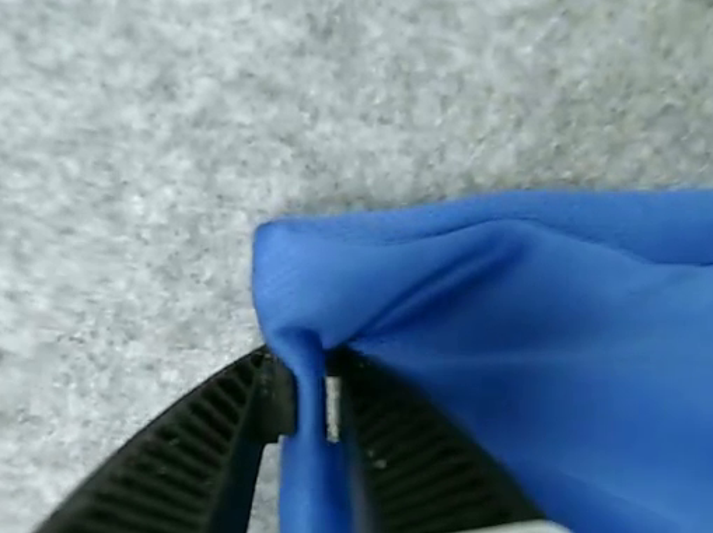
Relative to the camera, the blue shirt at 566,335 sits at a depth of 12.2 centimeters.
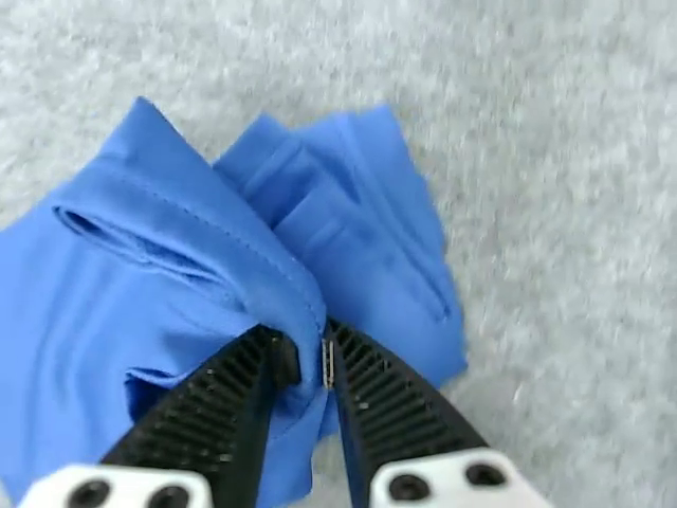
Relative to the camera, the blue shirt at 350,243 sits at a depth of 17.0 centimeters.
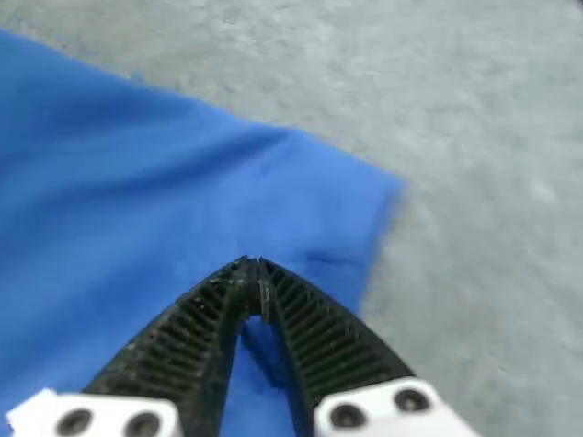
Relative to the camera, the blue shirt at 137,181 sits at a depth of 16.3 centimeters.
